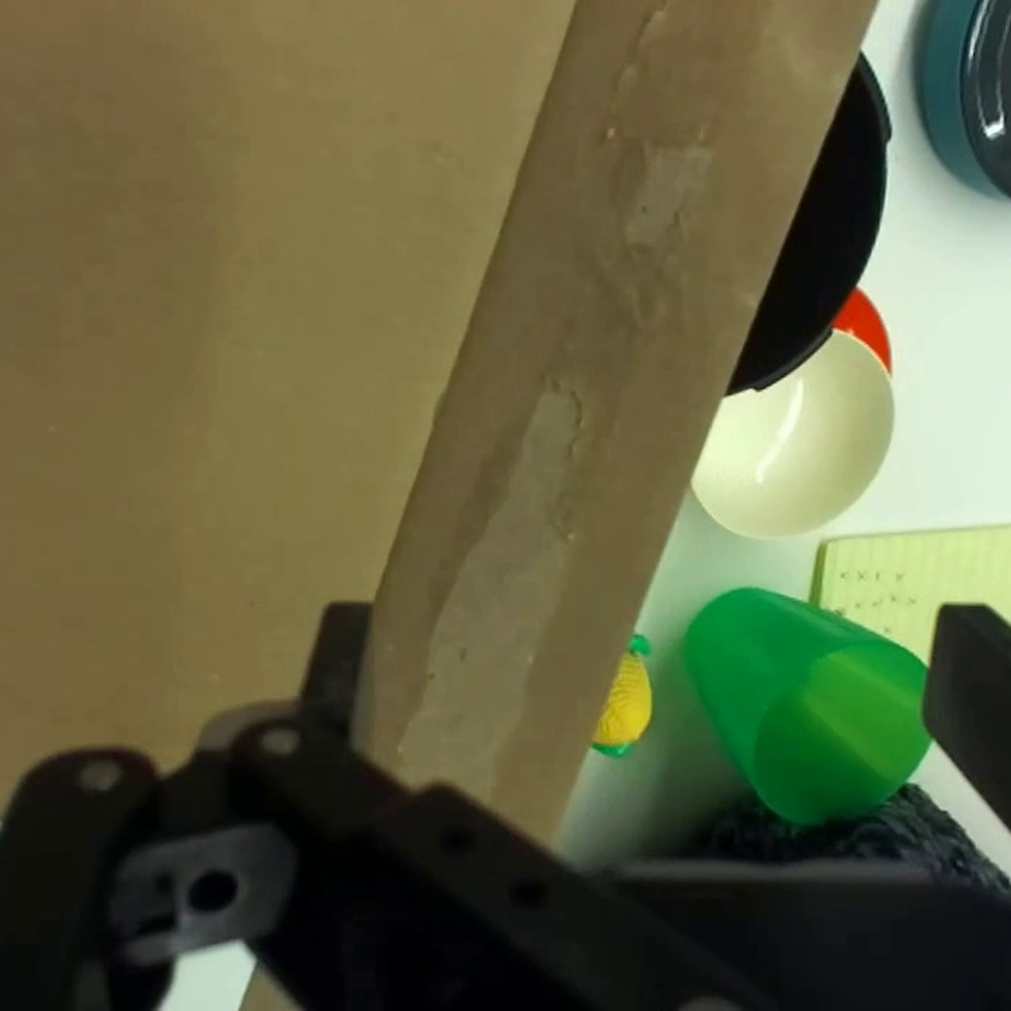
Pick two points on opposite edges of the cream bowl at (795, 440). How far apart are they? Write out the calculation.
Actual size ~ 8.1 cm
Opposite edges: (701, 505), (891, 392)
Size in the image = sqrt((891 - 701)**2 + (505 - 392)**2) = 221 px
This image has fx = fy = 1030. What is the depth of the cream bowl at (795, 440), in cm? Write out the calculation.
Depth = focal length * actual size / size in the image = 1030 * 8.1 / 221 = 37.8 cm
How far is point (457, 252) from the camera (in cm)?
23.0
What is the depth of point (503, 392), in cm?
22.8
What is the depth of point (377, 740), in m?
0.247
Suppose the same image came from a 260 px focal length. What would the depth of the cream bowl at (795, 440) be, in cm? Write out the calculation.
Depth = focal length * actual size / size in the image = 260 * 8.1 / 221 = 9.5 cm
